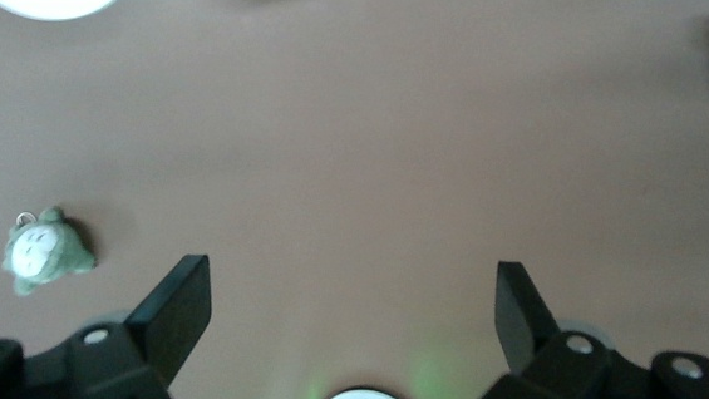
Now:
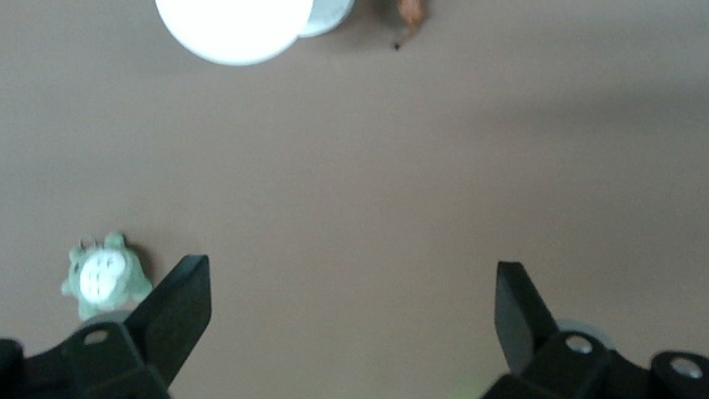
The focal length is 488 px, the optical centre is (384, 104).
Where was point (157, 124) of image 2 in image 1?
[75, 96]
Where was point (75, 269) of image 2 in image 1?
[10, 245]
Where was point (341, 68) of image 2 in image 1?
[251, 26]
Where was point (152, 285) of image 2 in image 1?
[94, 258]
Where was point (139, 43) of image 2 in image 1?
hidden
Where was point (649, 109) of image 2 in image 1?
[587, 52]
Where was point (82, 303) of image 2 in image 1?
[16, 278]
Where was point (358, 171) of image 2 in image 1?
[280, 134]
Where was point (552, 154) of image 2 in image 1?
[484, 107]
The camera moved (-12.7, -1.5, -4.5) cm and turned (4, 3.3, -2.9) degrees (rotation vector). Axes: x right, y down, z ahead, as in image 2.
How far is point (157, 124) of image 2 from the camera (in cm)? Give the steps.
Match in image 1: (75, 96)
Lens distortion: small
Corrected for the turn = (75, 96) rotated by (-4, -3.3, 2.9) degrees = (34, 113)
Shift in x = 34 - 157 = -123 px
Pixels from centre = 34 - 384 = -350 px
Depth = (focal length · move right - pixels from centre · move ahead) / shift = (488 · (-12.7) - (-350) · (-4.5)) / (-123) = (-6197.6 - 1575) / (-123) = -7772.6 / (-123) = 63.2 cm
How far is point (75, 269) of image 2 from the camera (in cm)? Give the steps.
Match in image 1: (10, 245)
Lens distortion: small
Corrected for the turn = (10, 245) rotated by (-4, -3.3, 2.9) degrees = (-54, 269)
Shift in x = -54 - 75 = -129 px
Pixels from centre = -54 - 384 = -438 px
Depth = (focal length · move right - pixels from centre · move ahead) / shift = (488 · (-12.7) - (-438) · (-4.5)) / (-129) = (-6197.6 - 1971) / (-129) = -8168.6 / (-129) = 63.3 cm
